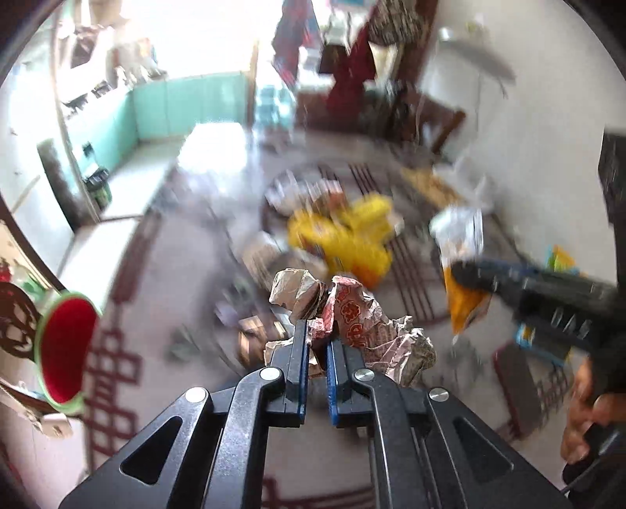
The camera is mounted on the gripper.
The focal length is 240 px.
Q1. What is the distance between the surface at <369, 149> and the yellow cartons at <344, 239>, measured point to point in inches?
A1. around 19.3 inches

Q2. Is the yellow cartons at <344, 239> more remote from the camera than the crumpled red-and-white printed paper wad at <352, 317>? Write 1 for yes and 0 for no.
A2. 1

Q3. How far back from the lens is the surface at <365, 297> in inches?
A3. around 5.2 inches

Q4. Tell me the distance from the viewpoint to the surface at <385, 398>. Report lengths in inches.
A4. around 2.6 inches

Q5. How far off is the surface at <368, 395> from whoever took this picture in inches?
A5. around 2.8 inches

